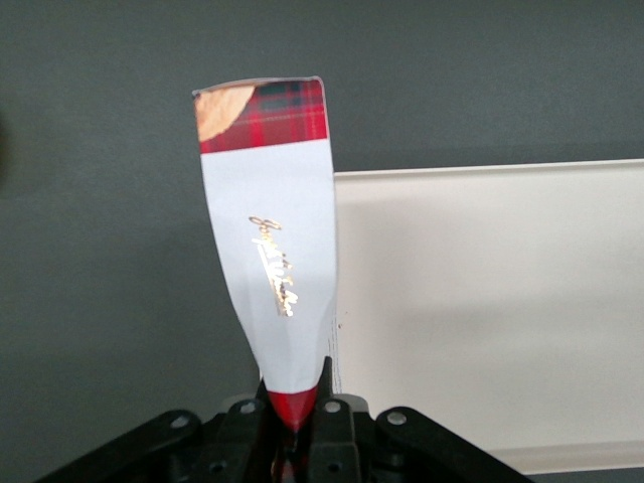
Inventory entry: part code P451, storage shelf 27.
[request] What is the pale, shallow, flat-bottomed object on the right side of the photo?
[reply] It looks like a white or cream tray or shallow box, only partly in view.
[request] Could you estimate how far the box located at (272,242) is from the camera? Answer in cm. No need to be exact. Tell me briefly.
[reply] Close to 12 cm.
[request] Checking: how far is the box located at (272,242) from the point at (390,173)? Answer in cm. No need to be exact. Tell me briefly.
[reply] Looks like 24 cm.
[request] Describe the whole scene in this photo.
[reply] A black gripper at the bottom of the photo is holding a white packet or carton with a red plaid band and shiny gold lettering. Behind it is a plain dark grey surface, with a cream tray or shallow box partly in view on the right.
[request] Depth reading at the point at (390,173)? Answer in cm. No need to be exact. Answer in a sentence.
[reply] It's about 34 cm away.
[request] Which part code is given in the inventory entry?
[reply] The part code given is P451.
[request] Looking at this photo, what's the depth of the point at (595,107)? Answer in cm. No need to be exact. Tell me briefly.
[reply] Approximately 34 cm.
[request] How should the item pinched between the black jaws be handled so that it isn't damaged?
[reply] Grip it gently, without crushing it.
